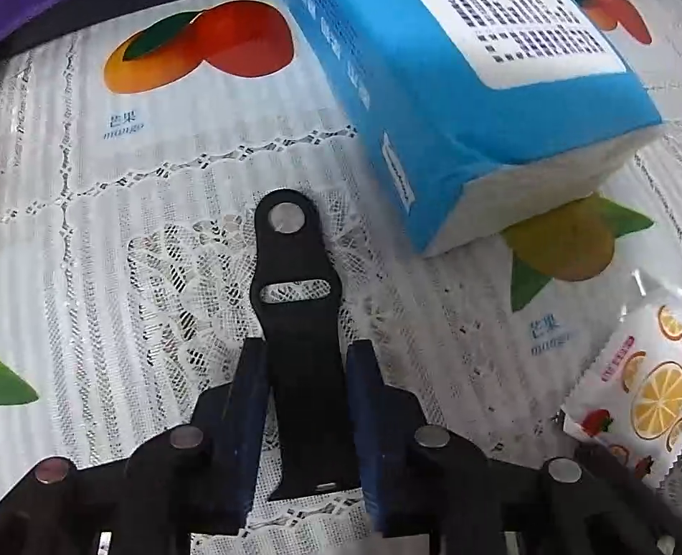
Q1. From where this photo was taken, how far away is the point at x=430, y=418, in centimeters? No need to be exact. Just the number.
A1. 13

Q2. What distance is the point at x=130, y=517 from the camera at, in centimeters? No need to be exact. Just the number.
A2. 6

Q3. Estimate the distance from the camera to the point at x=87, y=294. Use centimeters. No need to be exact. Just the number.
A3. 13

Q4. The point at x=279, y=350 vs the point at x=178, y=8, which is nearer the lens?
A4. point at x=279, y=350

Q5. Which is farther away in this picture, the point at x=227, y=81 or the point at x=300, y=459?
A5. point at x=227, y=81

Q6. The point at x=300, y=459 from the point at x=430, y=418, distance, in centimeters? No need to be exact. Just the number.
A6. 4

